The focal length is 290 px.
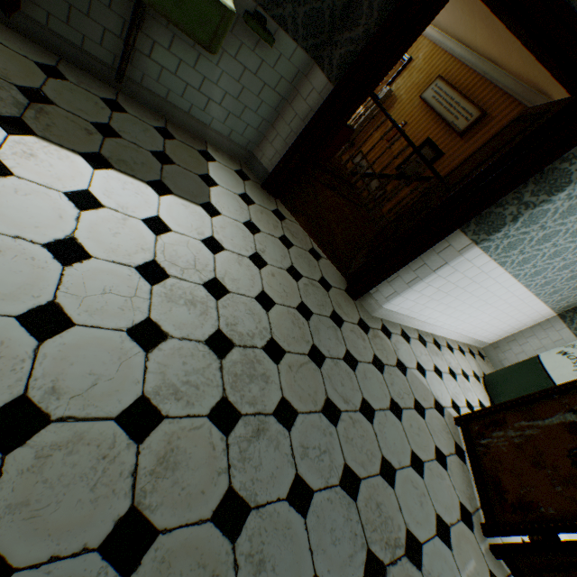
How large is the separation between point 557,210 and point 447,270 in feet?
2.97

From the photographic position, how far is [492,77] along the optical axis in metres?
6.14

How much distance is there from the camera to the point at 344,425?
200 centimetres

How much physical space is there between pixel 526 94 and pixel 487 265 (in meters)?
5.14

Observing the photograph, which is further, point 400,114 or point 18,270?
point 400,114

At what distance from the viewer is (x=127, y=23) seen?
2219mm

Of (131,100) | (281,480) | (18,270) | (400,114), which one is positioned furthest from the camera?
(400,114)

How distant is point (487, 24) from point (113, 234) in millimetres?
7114

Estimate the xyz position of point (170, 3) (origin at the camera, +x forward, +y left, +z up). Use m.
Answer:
(1.63, 0.67, 1.61)

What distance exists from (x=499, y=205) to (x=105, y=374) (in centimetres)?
294

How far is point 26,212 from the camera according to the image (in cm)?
145

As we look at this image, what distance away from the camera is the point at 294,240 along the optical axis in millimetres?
3047

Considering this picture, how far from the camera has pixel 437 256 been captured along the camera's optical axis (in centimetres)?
270

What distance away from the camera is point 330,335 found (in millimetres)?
2492

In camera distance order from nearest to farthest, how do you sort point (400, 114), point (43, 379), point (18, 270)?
point (43, 379) < point (18, 270) < point (400, 114)

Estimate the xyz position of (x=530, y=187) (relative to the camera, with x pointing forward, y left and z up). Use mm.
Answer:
(2230, -1872, 777)

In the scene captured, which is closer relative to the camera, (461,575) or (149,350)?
(149,350)

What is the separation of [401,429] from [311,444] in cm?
104

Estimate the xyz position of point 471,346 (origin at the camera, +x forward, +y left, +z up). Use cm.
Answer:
(489, -311, -99)

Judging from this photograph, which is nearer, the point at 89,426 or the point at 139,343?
the point at 89,426

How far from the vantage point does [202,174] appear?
265cm

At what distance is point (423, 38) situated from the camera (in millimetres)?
7941

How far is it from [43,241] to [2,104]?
1.04m
